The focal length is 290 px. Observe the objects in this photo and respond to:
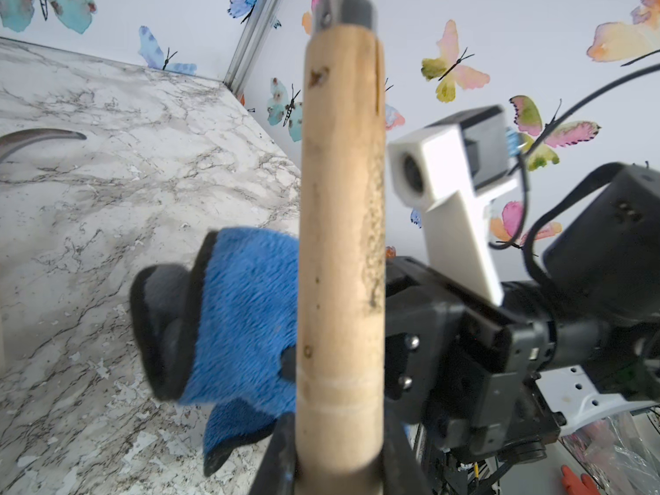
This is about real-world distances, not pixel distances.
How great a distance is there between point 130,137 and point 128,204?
122mm

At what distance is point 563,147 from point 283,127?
575 mm

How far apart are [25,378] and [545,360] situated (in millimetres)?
338

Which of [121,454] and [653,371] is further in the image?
[121,454]

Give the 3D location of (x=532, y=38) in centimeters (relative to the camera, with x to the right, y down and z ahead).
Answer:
(33.3, -32.1, 49.9)

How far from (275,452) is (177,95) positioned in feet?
2.021

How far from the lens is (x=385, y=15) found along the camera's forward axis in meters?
0.579

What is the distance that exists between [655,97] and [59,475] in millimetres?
807

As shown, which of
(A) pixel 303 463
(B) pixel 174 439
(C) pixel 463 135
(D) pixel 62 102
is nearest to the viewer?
(A) pixel 303 463

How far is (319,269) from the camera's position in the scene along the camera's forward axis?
6.5cm

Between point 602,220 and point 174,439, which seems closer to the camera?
point 602,220

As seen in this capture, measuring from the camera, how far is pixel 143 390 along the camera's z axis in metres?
0.240

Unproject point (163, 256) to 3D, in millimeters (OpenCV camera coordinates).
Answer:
(-185, 10, 325)

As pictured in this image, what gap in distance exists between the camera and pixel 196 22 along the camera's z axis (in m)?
0.584

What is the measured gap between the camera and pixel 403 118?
0.616 metres

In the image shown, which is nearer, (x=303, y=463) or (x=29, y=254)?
(x=303, y=463)

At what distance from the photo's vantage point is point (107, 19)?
47.3cm

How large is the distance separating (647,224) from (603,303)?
4.0 cm

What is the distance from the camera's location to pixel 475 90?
21.74 inches

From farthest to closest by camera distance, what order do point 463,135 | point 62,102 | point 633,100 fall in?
point 633,100, point 62,102, point 463,135

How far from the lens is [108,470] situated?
0.653 feet

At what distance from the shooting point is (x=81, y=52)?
1.550 feet

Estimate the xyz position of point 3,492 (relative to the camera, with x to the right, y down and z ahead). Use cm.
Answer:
(-19.3, 13.5, 16.7)
